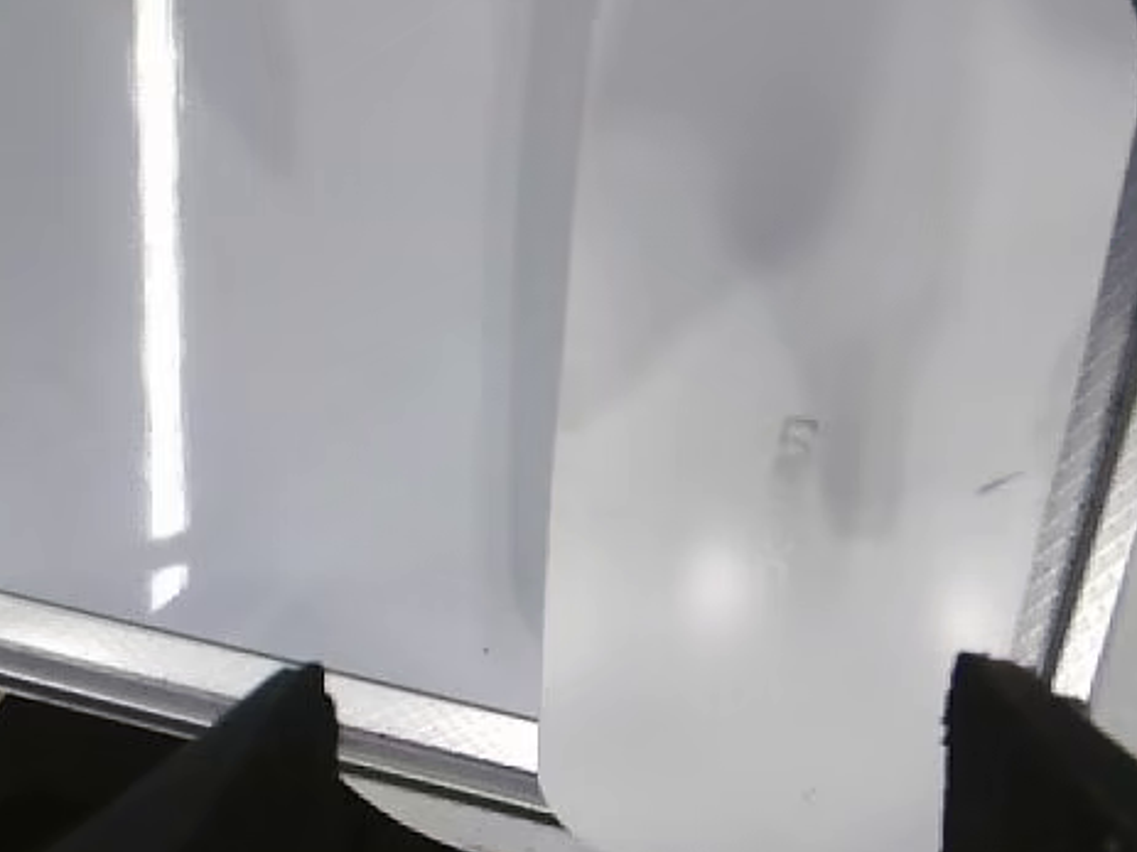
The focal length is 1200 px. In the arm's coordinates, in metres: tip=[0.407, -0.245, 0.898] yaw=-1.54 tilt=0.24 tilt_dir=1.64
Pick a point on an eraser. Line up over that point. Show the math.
Eraser: at (836, 433)
Going straight down, the gripper lands at: (695, 563)
Gap right in the image ≈ 0.017 m
Gap up in the image ≈ 0.018 m
Image right, in the arm's axes = (cos(yaw), sin(yaw)) = (cos(-1.54), sin(-1.54)) = (0.031, -1.000)
Image up, in the arm's axes = (-sin(yaw), cos(yaw)) = (1.000, 0.031)
Move = gap right * image right + gap up * image up = 0.017 * (0.031, -1.000) + 0.018 * (1.000, 0.031) = (0.019, -0.016) m
Target = tip + move = (0.407, -0.245) + (0.019, -0.016) = (0.426, -0.261) m
Length of the move = sqrt(0.019^2 + (-0.016)^2) = 0.025 m
Lined up before the move (within 0.02 m)? 0.025 >= 0.02, so no
